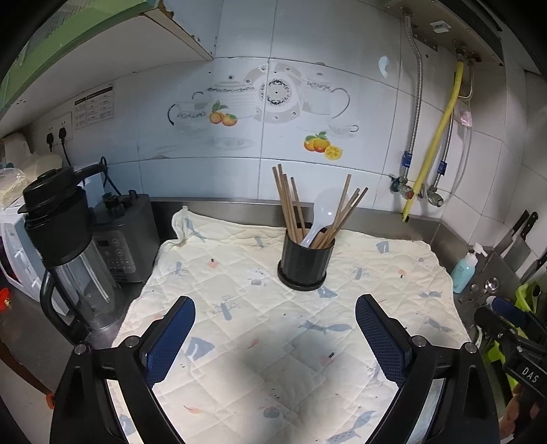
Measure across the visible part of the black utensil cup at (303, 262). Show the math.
Actual span ~ 9.6 cm
Endpoints: (281, 257), (326, 267)
Span in pixels = sqrt((326 - 281)**2 + (267 - 257)**2) = 46 px
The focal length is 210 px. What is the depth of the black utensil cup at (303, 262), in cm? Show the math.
Distance from the camera = focal length * actual span / span in pixels = 210 * 9.6 / 46 = 43.8 cm
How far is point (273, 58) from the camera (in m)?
0.342
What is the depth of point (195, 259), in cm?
48.4
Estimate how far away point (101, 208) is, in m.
0.345
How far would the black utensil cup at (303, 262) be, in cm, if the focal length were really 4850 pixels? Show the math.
Distance from the camera = focal length * actual span / span in pixels = 4850 * 9.6 / 46 = 1012.2 cm
